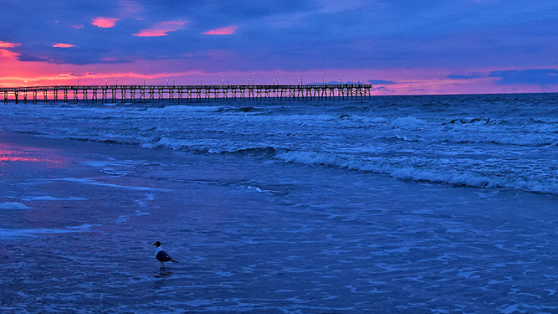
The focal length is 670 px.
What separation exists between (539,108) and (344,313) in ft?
196

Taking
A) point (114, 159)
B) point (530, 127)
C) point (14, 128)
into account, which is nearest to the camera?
point (114, 159)

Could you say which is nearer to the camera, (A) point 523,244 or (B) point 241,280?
(B) point 241,280

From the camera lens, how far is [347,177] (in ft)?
50.1

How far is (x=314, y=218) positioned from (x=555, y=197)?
15.3 ft

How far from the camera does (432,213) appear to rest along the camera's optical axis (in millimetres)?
10313

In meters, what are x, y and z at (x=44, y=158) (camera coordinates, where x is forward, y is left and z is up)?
(19.93, 6.51, -0.02)

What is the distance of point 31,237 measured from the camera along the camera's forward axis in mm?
8704

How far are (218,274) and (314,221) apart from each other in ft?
10.7

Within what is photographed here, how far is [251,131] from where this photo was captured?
117ft

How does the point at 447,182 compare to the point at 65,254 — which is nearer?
the point at 65,254

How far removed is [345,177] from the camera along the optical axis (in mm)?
15282

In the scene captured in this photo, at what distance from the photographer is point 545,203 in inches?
428

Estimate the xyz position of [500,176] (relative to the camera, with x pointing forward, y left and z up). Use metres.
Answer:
(13.78, -4.75, -0.42)

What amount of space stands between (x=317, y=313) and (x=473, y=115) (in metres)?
47.5

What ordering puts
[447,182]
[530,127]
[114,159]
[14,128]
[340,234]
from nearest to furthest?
[340,234]
[447,182]
[114,159]
[530,127]
[14,128]

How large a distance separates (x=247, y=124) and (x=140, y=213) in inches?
1342

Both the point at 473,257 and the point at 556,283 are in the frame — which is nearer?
the point at 556,283

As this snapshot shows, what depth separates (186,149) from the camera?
24178 millimetres

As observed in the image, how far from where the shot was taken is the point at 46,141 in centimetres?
2812

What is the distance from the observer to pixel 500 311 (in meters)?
5.39

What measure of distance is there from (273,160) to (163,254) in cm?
1317

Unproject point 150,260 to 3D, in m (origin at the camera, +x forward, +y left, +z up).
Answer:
(7.39, 1.34, -1.10)
